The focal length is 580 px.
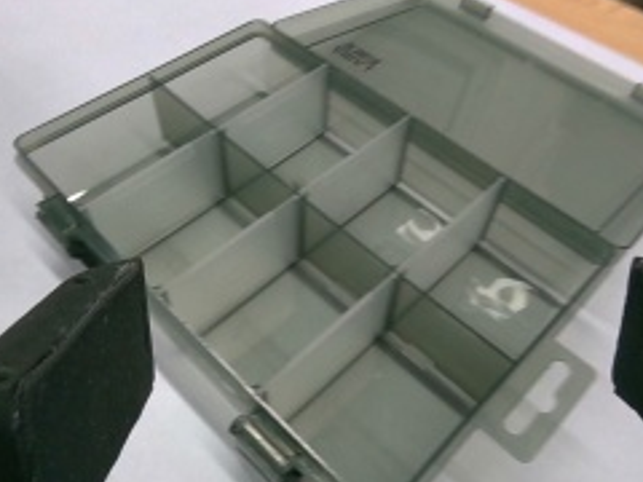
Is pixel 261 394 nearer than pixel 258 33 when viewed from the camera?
Yes

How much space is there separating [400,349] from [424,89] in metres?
0.155

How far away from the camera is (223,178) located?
255 mm

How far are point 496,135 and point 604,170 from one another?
0.177 feet

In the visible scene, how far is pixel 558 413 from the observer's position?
0.568 feet

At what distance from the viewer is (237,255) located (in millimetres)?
207

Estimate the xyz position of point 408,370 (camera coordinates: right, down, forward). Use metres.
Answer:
(0.033, 0.049, 0.217)

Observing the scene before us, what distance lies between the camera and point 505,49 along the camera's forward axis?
13.18 inches

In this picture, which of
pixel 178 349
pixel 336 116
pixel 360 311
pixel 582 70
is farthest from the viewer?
pixel 582 70

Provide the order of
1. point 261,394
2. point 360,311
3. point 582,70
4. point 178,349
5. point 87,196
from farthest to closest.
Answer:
point 582,70 > point 87,196 > point 178,349 > point 360,311 > point 261,394

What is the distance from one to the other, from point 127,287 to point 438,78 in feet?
0.872

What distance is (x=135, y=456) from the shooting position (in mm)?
196

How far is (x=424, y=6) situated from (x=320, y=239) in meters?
0.205

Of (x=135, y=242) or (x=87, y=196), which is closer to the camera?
(x=135, y=242)

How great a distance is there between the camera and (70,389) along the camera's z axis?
0.072 m

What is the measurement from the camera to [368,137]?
0.281 m

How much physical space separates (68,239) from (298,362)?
0.332ft

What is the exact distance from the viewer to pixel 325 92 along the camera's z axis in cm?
27.1

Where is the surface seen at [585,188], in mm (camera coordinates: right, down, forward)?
(125, -25, 273)

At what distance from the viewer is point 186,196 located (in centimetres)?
24.5

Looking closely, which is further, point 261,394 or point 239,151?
point 239,151

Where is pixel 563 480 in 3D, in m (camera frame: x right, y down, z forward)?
(0.082, 0.082, 0.194)
